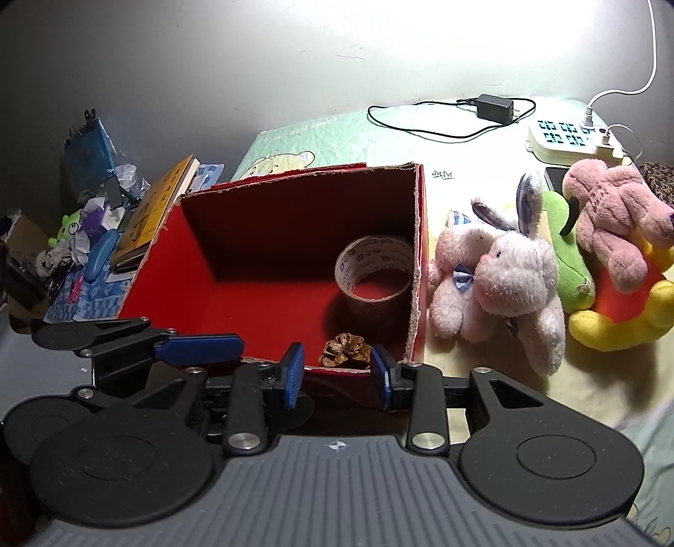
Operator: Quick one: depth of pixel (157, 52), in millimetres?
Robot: Approximately 454 mm.
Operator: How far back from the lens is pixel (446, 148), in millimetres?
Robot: Approximately 443 mm.
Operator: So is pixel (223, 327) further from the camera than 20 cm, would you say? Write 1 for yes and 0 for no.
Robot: 1
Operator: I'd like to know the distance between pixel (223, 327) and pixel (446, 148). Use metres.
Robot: Approximately 0.410 m.
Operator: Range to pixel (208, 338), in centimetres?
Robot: Approximately 17.5 cm.
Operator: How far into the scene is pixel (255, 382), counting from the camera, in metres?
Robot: Approximately 0.084 m.
